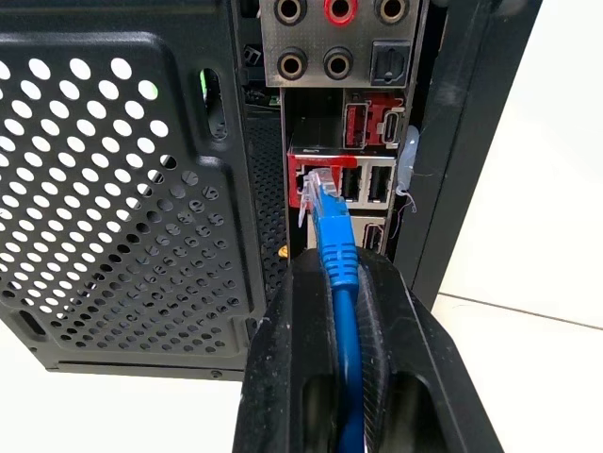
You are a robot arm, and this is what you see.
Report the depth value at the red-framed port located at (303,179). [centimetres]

12.2 cm.

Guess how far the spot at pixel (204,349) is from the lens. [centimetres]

18.6 cm.

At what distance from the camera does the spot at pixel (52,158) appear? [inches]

4.6 in.

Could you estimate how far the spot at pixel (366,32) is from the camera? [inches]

3.7 in.

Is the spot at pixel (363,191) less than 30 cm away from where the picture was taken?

Yes.

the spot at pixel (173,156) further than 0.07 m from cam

Yes.

